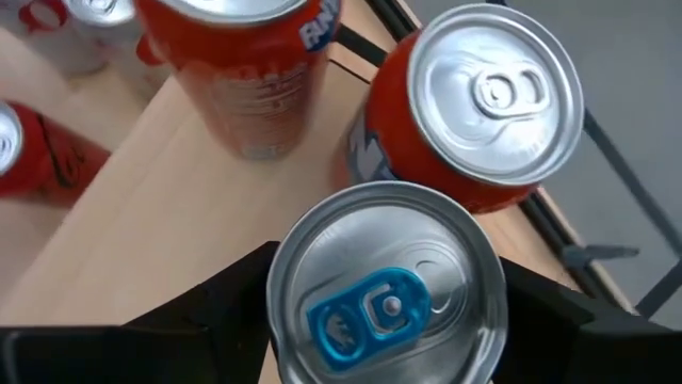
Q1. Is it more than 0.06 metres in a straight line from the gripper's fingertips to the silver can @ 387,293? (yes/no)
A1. No.

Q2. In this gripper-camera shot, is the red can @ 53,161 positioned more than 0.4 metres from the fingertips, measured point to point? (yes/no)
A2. No.

